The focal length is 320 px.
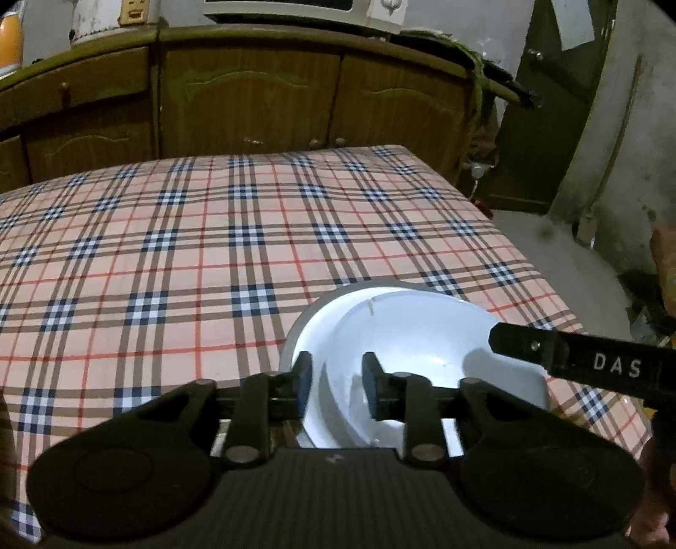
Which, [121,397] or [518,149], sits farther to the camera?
[518,149]

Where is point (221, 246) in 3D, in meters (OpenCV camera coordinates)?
(-0.127, -0.045, 0.327)

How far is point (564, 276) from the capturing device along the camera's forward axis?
1364 millimetres

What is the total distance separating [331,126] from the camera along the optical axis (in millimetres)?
655

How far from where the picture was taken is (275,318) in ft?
0.883

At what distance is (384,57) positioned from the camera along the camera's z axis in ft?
1.834

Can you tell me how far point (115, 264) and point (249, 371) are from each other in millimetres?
201

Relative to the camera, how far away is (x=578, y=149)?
1.569 metres

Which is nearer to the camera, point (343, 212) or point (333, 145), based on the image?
point (343, 212)

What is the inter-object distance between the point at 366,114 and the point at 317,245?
1.533ft

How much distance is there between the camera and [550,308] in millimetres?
338

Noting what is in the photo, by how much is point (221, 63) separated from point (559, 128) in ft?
6.343

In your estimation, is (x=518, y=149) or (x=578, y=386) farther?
(x=518, y=149)

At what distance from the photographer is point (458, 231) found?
43.6cm

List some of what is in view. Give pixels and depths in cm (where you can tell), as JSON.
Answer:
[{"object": "grey metal plate", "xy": [304, 320]}, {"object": "white bowl", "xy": [422, 342], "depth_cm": 19.9}]

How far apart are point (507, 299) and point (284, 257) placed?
0.267 metres

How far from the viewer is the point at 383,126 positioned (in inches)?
26.72

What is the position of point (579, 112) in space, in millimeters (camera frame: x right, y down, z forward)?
(1578, -1143, 1342)
